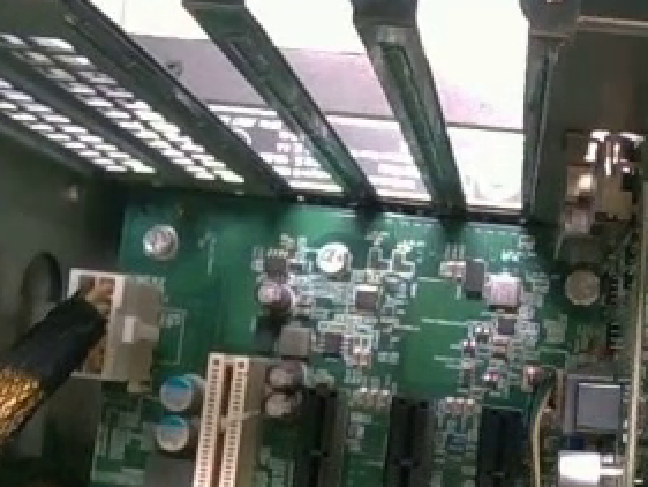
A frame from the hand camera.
pixel <434, 291> distance from viewpoint (centimeters) = 21.1
pixel <538, 141>–pixel <577, 181> distance (centimeters) = 1.6
foreground pick, pixel <98, 75> vs the motherboard at <416, 319> = pixel <98, 75>
